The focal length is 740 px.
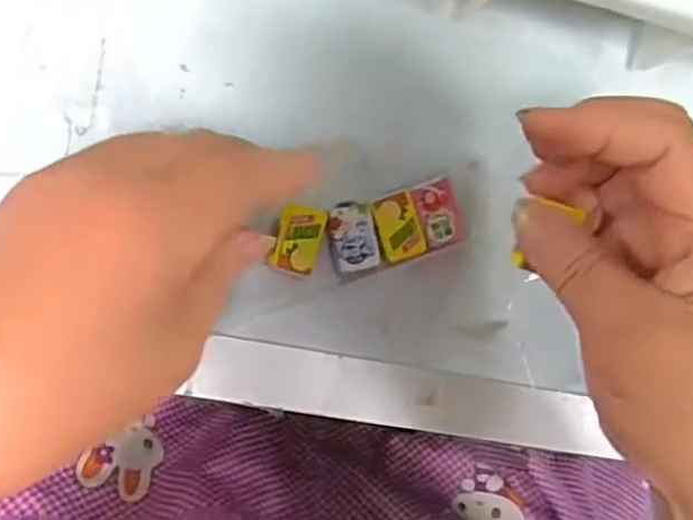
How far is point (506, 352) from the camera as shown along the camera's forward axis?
0.304 metres

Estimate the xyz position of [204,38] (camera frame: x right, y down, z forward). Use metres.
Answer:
(-0.055, -0.085, 0.282)

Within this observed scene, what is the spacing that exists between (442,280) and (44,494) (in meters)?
0.191

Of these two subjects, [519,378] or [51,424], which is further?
[519,378]

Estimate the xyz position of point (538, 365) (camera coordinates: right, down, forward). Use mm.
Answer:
(77, 43, 301)

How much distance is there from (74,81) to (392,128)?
124 mm

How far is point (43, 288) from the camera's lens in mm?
196

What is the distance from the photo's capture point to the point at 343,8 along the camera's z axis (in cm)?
29.8

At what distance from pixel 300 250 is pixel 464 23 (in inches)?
4.58

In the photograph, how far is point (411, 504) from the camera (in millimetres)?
371

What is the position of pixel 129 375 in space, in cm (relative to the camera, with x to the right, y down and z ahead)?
(-5.9, 3.1, 19.9)

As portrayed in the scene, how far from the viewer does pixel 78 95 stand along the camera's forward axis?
0.888 ft

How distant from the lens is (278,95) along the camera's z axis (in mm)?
292

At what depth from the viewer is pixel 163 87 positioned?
0.909 feet

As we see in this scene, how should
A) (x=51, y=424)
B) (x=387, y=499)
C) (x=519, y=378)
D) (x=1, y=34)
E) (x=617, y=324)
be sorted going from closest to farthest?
1. (x=51, y=424)
2. (x=617, y=324)
3. (x=1, y=34)
4. (x=519, y=378)
5. (x=387, y=499)

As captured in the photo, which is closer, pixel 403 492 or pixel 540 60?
pixel 540 60

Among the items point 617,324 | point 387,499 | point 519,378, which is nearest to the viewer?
point 617,324

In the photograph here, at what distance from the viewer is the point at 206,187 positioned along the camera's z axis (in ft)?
0.689

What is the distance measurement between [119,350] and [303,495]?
18.6cm

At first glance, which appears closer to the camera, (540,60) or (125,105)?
(125,105)

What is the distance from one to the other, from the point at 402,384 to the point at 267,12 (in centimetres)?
15.7

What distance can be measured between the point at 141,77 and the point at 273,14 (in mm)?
58

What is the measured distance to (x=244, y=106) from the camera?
287mm
